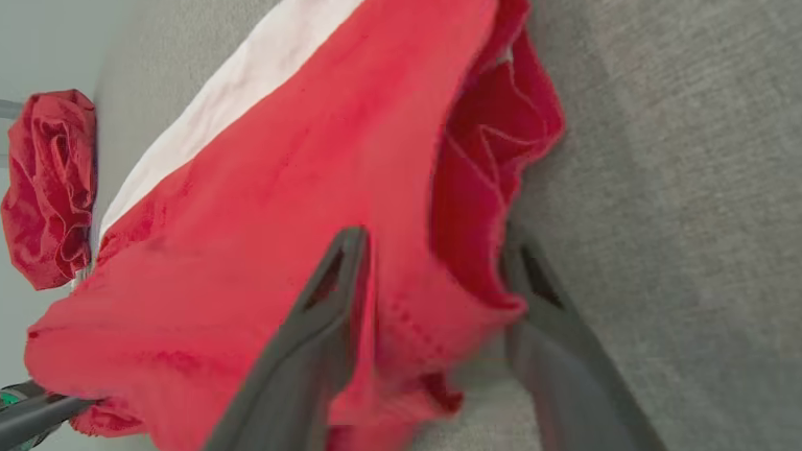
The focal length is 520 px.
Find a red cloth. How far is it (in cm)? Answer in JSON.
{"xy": [52, 133], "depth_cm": 48.4}
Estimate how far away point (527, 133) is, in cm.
11.9
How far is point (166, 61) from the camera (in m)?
0.33
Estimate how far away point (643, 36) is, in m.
0.10
